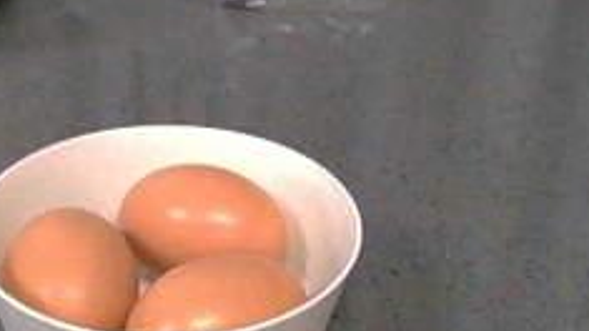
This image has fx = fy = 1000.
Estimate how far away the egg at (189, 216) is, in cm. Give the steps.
Physical size ≈ 5.6 cm
Edges: (118, 221), (286, 210)
Apparent size = √((286 − 118)² + (221 − 210)²) = 168 px
Distance = focal length × physical size ÷ apparent size = 1000 × 5.6 ÷ 168 = 33.3 cm
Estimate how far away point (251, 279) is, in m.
0.284
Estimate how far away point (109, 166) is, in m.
0.347
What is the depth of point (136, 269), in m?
0.312
